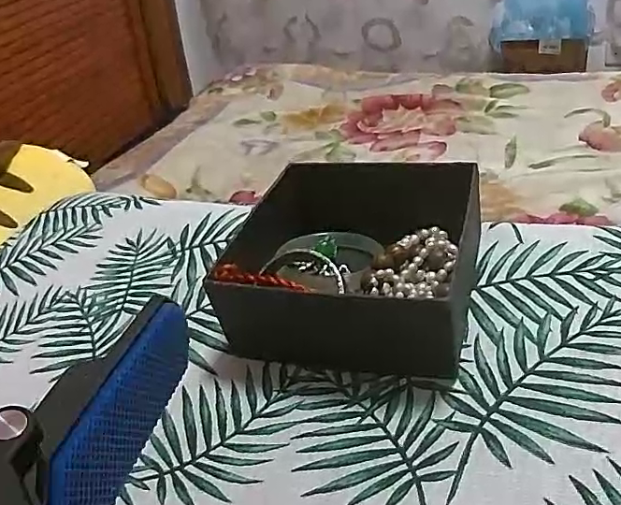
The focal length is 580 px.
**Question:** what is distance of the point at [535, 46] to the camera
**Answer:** 5.7 feet

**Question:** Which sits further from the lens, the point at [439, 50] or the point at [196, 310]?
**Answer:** the point at [439, 50]

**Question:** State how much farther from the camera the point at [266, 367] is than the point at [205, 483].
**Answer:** 0.2 feet

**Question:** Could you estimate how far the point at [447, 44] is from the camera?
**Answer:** 6.7 feet

